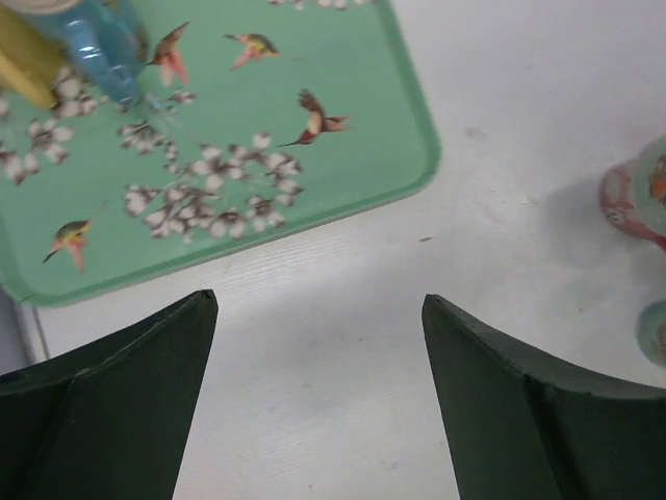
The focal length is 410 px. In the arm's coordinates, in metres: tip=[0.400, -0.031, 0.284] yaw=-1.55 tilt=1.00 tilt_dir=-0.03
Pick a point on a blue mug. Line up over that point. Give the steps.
Blue mug: pixel (100, 31)
Where the gripper would land: (306, 301)
Gap right in the picture ~ -0.178 m
Gap up in the picture ~ 0.222 m
Picture right, in the arm's axes = (cos(yaw), sin(yaw)) = (cos(-1.55), sin(-1.55)) = (0.021, -1.000)
Picture up, in the arm's axes = (-sin(yaw), cos(yaw)) = (1.000, 0.021)
Move = gap right * picture right + gap up * picture up = -0.178 * (0.021, -1.000) + 0.222 * (1.000, 0.021) = (0.218, 0.183) m
Goal = tip + move = (0.400, -0.031) + (0.218, 0.183) = (0.618, 0.152) m
Distance to move = sqrt(0.218**2 + 0.183**2) = 0.285 m
Lined up before the move (within 0.02 m)? 0.285 >= 0.02, so no
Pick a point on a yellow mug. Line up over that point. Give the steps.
Yellow mug: pixel (31, 59)
Where the gripper would land: (306, 301)
Gap right in the picture ~ -0.258 m
Gap up in the picture ~ 0.217 m
Picture right, in the arm's axes = (cos(yaw), sin(yaw)) = (cos(-1.55), sin(-1.55)) = (0.021, -1.000)
Picture up, in the arm's axes = (-sin(yaw), cos(yaw)) = (1.000, 0.021)
Move = gap right * picture right + gap up * picture up = -0.258 * (0.021, -1.000) + 0.217 * (1.000, 0.021) = (0.212, 0.263) m
Goal = tip + move = (0.400, -0.031) + (0.212, 0.263) = (0.612, 0.232) m
Distance to move = sqrt(0.212**2 + 0.263**2) = 0.338 m
Lined up before the move (within 0.02 m)? 0.338 >= 0.02, so no
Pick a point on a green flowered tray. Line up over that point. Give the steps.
Green flowered tray: pixel (119, 197)
Where the gripper would land: (306, 301)
Gap right in the picture ~ -0.188 m
Gap up in the picture ~ 0.100 m
Picture right, in the arm's axes = (cos(yaw), sin(yaw)) = (cos(-1.55), sin(-1.55)) = (0.021, -1.000)
Picture up, in the arm's axes = (-sin(yaw), cos(yaw)) = (1.000, 0.021)
Move = gap right * picture right + gap up * picture up = -0.188 * (0.021, -1.000) + 0.100 * (1.000, 0.021) = (0.096, 0.190) m
Goal = tip + move = (0.400, -0.031) + (0.096, 0.190) = (0.496, 0.159) m
Distance to move = sqrt(0.096**2 + 0.190**2) = 0.213 m
Lined up before the move (within 0.02 m)? 0.213 >= 0.02, so no
